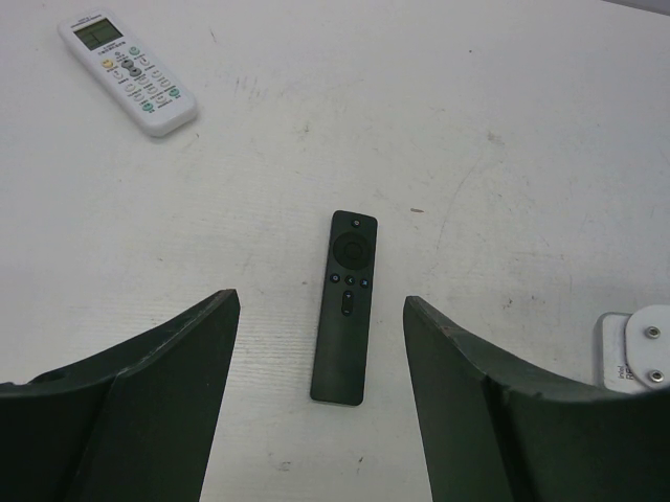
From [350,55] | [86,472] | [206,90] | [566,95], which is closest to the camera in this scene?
[86,472]

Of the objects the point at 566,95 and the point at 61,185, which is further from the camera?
the point at 566,95

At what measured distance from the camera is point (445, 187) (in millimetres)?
383

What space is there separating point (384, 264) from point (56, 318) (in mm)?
244

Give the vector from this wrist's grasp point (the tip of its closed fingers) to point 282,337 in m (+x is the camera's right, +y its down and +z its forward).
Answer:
(-0.033, 0.043, 0.156)

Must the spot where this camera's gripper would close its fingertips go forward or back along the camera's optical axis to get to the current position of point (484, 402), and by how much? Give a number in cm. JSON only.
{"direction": "back", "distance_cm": 8.1}

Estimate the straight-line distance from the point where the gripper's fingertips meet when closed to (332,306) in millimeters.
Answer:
161

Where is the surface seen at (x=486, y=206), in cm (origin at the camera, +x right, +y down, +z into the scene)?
(14.4, -4.6, 38.5)

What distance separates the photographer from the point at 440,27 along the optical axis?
0.460 meters

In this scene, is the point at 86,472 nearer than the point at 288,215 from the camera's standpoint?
Yes

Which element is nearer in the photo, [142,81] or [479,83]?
[142,81]

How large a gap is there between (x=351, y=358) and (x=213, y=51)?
0.307 meters

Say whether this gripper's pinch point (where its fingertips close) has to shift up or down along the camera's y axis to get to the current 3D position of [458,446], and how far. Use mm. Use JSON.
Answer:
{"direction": "down", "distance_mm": 22}

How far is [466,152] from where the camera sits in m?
0.404

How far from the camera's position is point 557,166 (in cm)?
42.1

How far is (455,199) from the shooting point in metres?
0.381

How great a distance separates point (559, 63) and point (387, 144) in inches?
10.42

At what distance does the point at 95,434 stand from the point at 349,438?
252 mm

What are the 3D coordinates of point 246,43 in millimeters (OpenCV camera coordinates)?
(-84, -206, 396)

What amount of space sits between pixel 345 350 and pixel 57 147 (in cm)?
27.6

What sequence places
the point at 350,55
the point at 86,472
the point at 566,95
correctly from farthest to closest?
1. the point at 566,95
2. the point at 350,55
3. the point at 86,472

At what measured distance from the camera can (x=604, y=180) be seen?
1.403 feet

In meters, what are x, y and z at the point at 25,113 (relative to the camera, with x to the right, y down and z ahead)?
(-0.246, -0.114, 0.326)

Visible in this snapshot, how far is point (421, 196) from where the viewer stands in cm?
37.4

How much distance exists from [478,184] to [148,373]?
1.210ft

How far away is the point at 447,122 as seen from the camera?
412mm

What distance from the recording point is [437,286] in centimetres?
34.6
